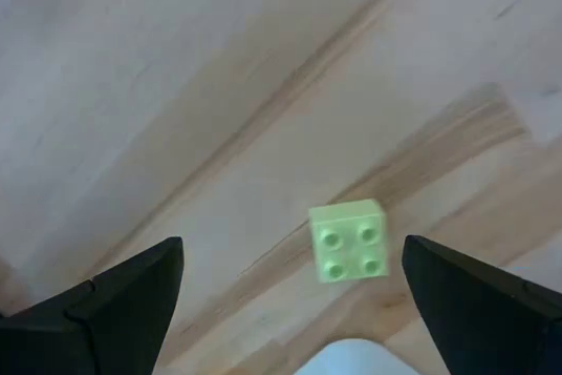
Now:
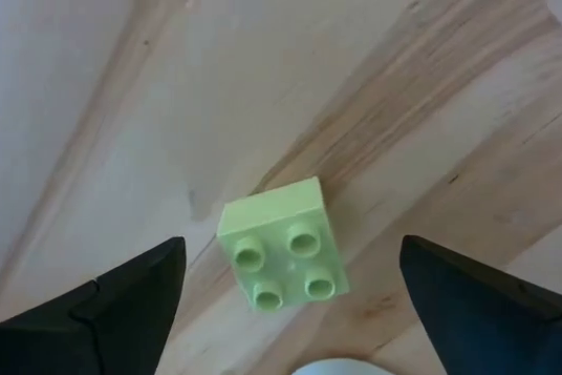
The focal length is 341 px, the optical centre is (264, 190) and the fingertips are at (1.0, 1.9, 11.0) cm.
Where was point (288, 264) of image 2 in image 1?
[353, 248]
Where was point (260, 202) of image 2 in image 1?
[336, 208]
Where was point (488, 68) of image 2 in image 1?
[482, 151]
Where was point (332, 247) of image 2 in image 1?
[384, 242]
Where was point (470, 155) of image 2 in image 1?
[470, 200]
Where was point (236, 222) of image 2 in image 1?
[324, 217]
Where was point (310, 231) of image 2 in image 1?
[375, 227]
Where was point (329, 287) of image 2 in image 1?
[376, 269]
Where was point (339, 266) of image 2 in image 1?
[384, 256]
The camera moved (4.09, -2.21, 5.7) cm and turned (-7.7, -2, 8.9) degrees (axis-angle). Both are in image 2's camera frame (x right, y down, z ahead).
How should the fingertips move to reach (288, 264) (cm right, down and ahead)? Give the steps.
Same point in image 1: (353, 248)
Lens distortion: small
Corrected for the turn = (353, 248) rotated by (7.7, 2, -8.9) degrees = (369, 187)
Disparity in x = 369 − 288 = 81 px
Pixels from centre = 369 − 264 = 105 px
Depth = (focal length × move right − pixels from centre × move ahead) / disparity = (341 × 4.09 − 105 × 5.7) / 81 = (1394.69 − 598.5) / 81 = 796.19 / 81 = 9.8 cm
Right of the camera = (x − centre x) × depth / focal length = (288 − 264) × 9.8 / 341 = 0.7 cm
Down from the camera = (y − centre y) × depth / focal length = (264 − 190) × 9.8 / 341 = 2.1 cm
From the fingertips = (right, down, depth) − fingertips = (0.7, 2.1, 9.8) − (1.0, 1.9, 11.0) = (-0.3, 0.2, -1.2) cm
Would the fingertips close on that exact spot? yes
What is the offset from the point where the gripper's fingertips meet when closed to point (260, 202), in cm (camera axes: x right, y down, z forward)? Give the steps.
Same point in image 1: (336, 208)
Lens distortion: small
Corrected for the turn = (336, 208) rotated by (7.7, 2, -8.9) degrees = (347, 150)
Disparity in x = 347 − 260 = 87 px
Pixels from centre = 347 − 264 = 83 px
Depth = (focal length × move right − pixels from centre × move ahead) / disparity = (341 × 4.09 − 83 × 5.7) / 87 = (1394.69 − 473.1) / 87 = 921.59 / 87 = 10.6 cm
Right of the camera = (x − centre x) × depth / focal length = (260 − 264) × 10.6 / 341 = -0.1 cm
Down from the camera = (y − centre y) × depth / focal length = (202 − 190) × 10.6 / 341 = 0.4 cm
From the fingertips = (right, down, depth) − fingertips = (-0.1, 0.4, 10.6) − (1.0, 1.9, 11.0) = (-1.1, -1.5, -0.4) cm
Would the fingertips close on that exact spot? maybe
